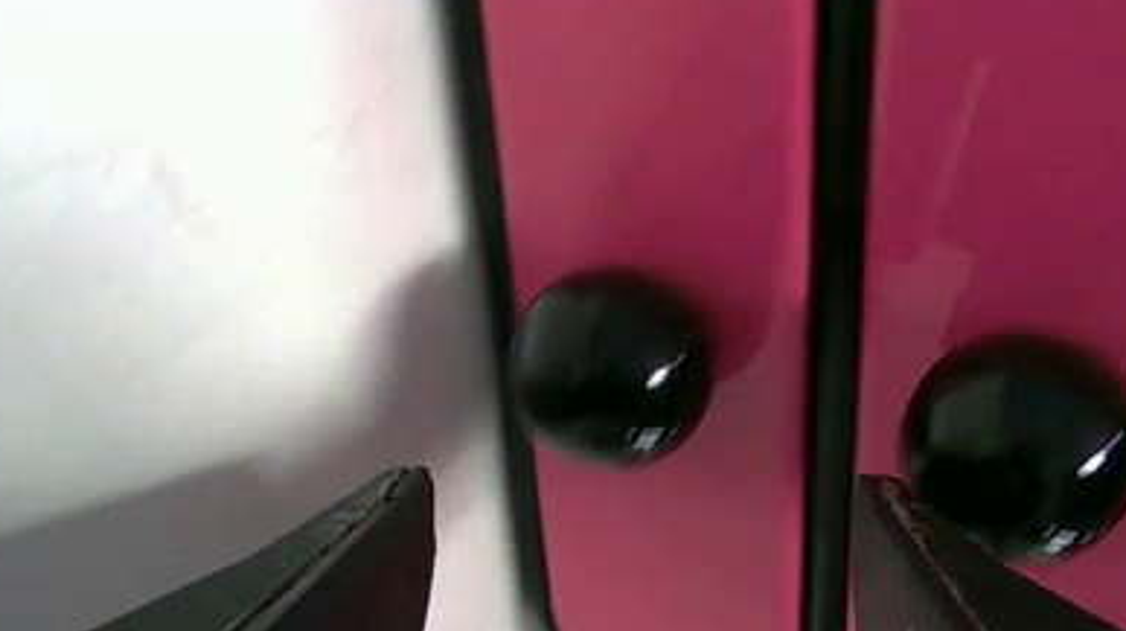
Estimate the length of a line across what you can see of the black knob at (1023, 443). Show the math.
Actual size ≈ 3.0 cm
Opposite edges: (929, 376), (1121, 512)
Size in pixels = √((1121 - 929)² + (512 - 376)²) = 235 px
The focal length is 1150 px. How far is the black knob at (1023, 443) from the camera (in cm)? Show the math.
Distance from the camera = focal length · actual size / size in pixels = 1150 · 3.0 / 235 = 14.7 cm
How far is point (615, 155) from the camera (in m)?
0.16
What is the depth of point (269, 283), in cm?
15.0
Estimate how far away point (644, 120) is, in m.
0.15
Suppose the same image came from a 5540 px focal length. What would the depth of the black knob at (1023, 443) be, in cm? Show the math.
Distance from the camera = focal length · actual size / size in pixels = 5540 · 3.0 / 235 = 70.7 cm
